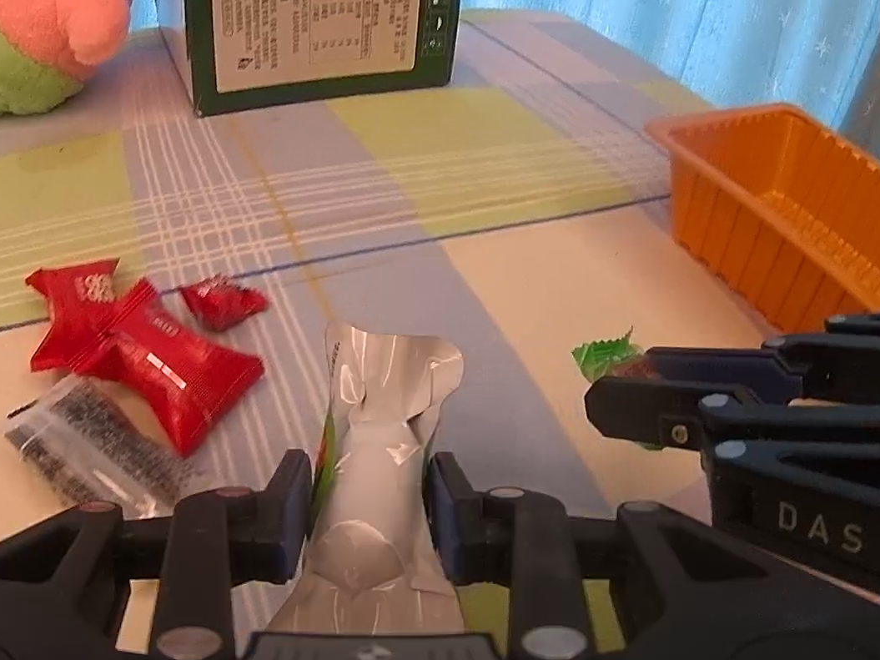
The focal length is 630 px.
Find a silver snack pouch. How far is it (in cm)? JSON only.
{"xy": [379, 454], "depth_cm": 14.3}
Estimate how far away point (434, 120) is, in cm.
42.2
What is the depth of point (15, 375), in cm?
23.7
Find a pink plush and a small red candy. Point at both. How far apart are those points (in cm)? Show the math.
Pink plush: pixel (55, 4), depth ≈ 35.4 cm
Small red candy: pixel (222, 304), depth ≈ 25.6 cm
Offset across the image ≈ 26.2 cm
Depth offset = 35.4 − 25.6 = 9.8 cm
Total distance = √(offset across the image² + depth offset²) = √(26.2² + 9.8²) = 28.0 cm
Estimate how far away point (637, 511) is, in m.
0.09
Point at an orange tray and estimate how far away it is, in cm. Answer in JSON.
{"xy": [807, 204], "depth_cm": 38.7}
